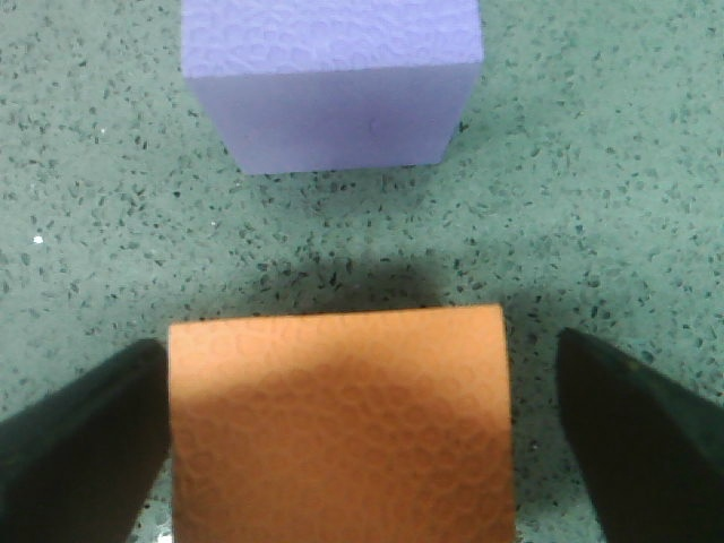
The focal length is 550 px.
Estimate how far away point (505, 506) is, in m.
0.09
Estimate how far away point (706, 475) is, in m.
0.07
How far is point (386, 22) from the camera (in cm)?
11.0
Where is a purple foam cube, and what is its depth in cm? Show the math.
Location: (334, 80)
Edges: (188, 87), (473, 87)
Span in the image = 473 - 188 = 285 px
Real span ~ 5.9 cm
Distance from the camera = focal length * real span / span in the image = 550 * 5.9 / 285 = 11.4 cm
